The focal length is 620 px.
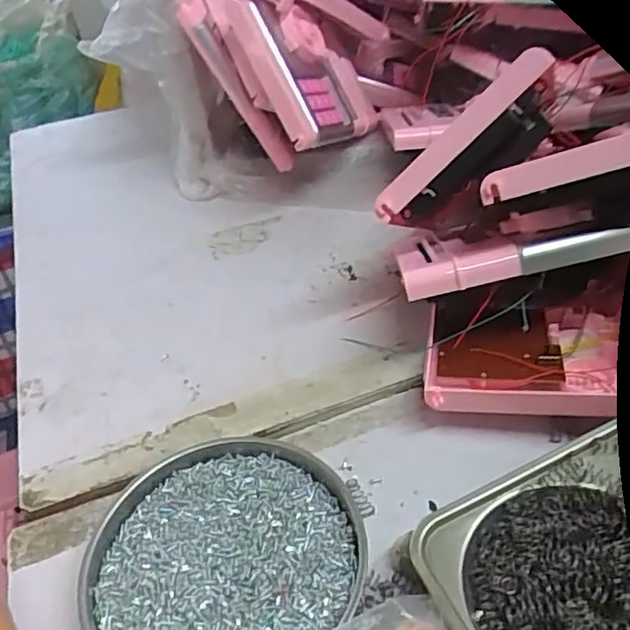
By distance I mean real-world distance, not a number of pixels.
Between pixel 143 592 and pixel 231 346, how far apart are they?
0.602 feet

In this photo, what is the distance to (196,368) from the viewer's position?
432 mm

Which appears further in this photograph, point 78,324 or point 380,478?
point 78,324

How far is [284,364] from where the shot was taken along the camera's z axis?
42.6cm

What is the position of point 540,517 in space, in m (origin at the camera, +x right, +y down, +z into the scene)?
(0.106, 0.095, 0.294)

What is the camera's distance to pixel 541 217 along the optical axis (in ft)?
1.208

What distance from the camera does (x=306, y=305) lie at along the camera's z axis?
18.60 inches

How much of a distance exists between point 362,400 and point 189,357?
129 millimetres

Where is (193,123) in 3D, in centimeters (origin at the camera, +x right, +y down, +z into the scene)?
(-11.7, -18.5, 60.3)

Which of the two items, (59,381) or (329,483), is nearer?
(329,483)

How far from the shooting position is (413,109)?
1.994 feet

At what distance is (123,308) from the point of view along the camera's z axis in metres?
0.495

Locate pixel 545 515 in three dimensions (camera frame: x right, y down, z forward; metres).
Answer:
(0.108, 0.094, 0.294)

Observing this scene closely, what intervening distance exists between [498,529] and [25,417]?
0.303 meters

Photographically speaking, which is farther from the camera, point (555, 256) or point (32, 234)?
point (32, 234)

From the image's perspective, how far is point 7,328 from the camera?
47.63 inches

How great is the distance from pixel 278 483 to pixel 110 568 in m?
0.095

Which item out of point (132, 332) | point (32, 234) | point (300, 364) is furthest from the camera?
point (32, 234)

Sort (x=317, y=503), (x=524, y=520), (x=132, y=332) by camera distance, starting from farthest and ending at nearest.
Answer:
(x=132, y=332) > (x=317, y=503) > (x=524, y=520)

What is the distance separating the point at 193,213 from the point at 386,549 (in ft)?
1.267

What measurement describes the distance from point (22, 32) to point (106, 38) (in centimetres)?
166.8

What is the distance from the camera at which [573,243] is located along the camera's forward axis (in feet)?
1.168

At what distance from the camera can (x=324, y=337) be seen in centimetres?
44.2
